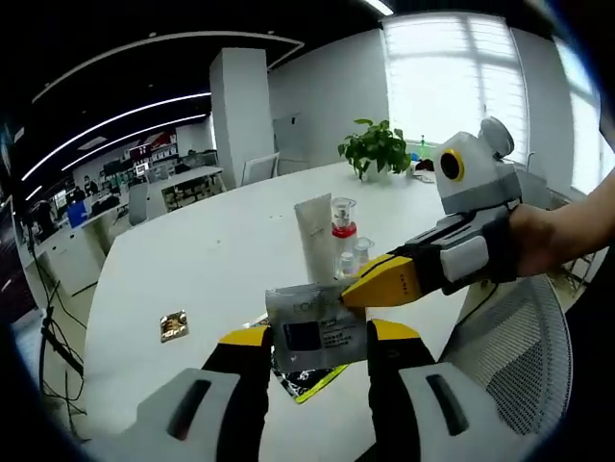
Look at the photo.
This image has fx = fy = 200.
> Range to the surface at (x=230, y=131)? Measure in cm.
Approximately 246.1 cm.
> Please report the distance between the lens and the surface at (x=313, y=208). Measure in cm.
That's 25.7 cm.
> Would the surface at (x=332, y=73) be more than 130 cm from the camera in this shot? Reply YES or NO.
YES
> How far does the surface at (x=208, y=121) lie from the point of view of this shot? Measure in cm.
It's roughly 517.1 cm from the lens.
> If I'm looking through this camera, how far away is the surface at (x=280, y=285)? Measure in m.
Roughly 0.392 m from the viewpoint.
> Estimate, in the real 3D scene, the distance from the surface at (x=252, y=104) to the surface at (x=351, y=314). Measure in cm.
approx 320.1 cm
